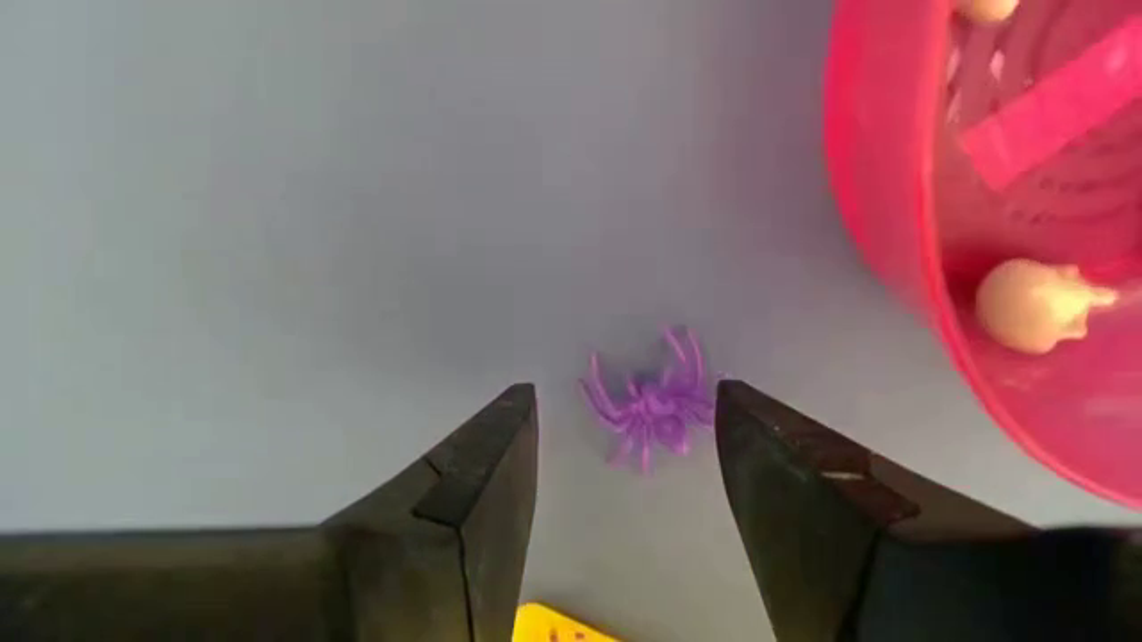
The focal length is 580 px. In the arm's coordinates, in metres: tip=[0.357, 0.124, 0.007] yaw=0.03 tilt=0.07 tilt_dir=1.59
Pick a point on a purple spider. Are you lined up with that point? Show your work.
Purple spider: pixel (652, 402)
Spot straight below the gripper: (617, 394)
Offset right in the picture ≈ 0.007 m
Offset up in the picture ≈ -0.002 m
Picture right, in the arm's axes = (cos(yaw), sin(yaw)) = (cos(0.03), sin(0.03)) = (1.000, 0.030)
Picture up, in the arm's axes = (-sin(yaw), cos(yaw)) = (-0.030, 1.000)
Move = offset right · picture right + offset up · picture up = 0.007 · (1.000, 0.030) + (-0.002) · (-0.030, 1.000) = (0.007, -0.002) m
Goal = tip + move = (0.357, 0.124) + (0.007, -0.002) = (0.364, 0.122) m
Distance to move = √(0.007² + (-0.002)²) = 0.007 m
Lined up (within 0.02 m)? 0.007 < 0.02, so yes
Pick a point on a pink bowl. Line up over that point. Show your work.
Pink bowl: pixel (1000, 232)
Spot straight below the gripper: (617, 394)
Offset right in the picture ≈ 0.070 m
Offset up in the picture ≈ 0.034 m
Picture right, in the arm's axes = (cos(yaw), sin(yaw)) = (cos(0.03), sin(0.03)) = (1.000, 0.030)
Picture up, in the arm's axes = (-sin(yaw), cos(yaw)) = (-0.030, 1.000)
Move = offset right · picture right + offset up · picture up = 0.070 · (1.000, 0.030) + 0.034 · (-0.030, 1.000) = (0.069, 0.036) m
Goal = tip + move = (0.357, 0.124) + (0.069, 0.036) = (0.426, 0.160) m
Distance to move = √(0.069² + 0.036²) = 0.078 m
Lined up to begin with (within 0.02 m)? 0.078 ≥ 0.02, so no
